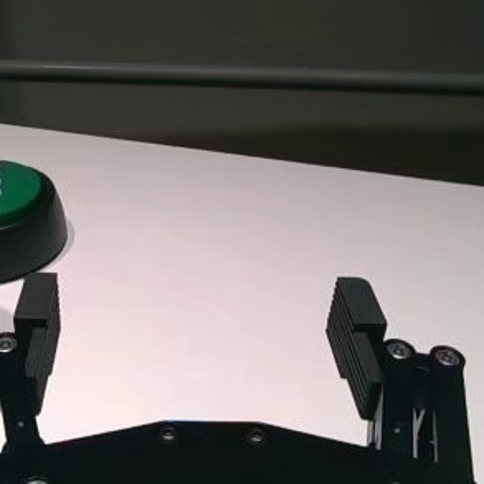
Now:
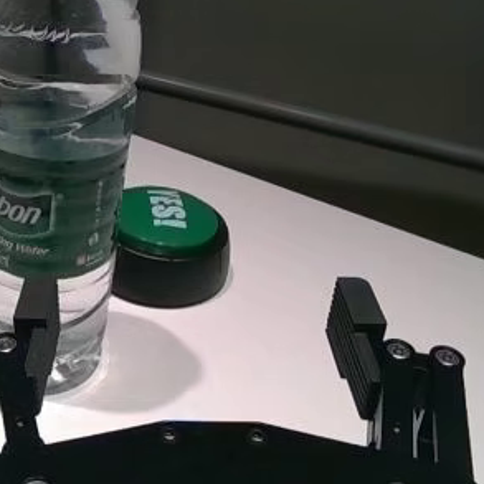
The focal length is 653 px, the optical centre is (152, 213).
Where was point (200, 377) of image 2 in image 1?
hidden
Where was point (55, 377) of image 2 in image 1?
out of view
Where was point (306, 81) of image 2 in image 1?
[175, 41]
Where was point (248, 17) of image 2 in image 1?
out of view
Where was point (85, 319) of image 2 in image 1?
out of view
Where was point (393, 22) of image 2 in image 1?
out of view
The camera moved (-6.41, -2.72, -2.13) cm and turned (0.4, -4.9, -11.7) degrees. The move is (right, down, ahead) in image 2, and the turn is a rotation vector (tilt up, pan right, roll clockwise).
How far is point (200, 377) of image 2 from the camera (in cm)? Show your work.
In image 1: hidden, so can't triangulate
Depth by eye ≈ 32.0 cm
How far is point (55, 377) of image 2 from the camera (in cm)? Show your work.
In image 1: out of view, so can't triangulate
Depth by eye ≈ 29.0 cm
